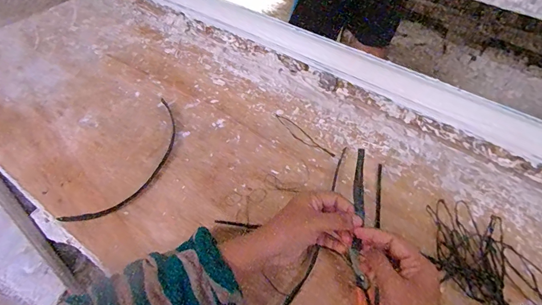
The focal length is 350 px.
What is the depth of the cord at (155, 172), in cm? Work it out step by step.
Edge pixels: (167, 103), (63, 222)
Real size ≈ 25.2 cm
Size in pixels = √((167 − 63)² + (222 − 103)²) = 158 px
Distance from the camera = focal length × real size / size in pixels = 350 × 25.2 / 158 = 55.8 cm
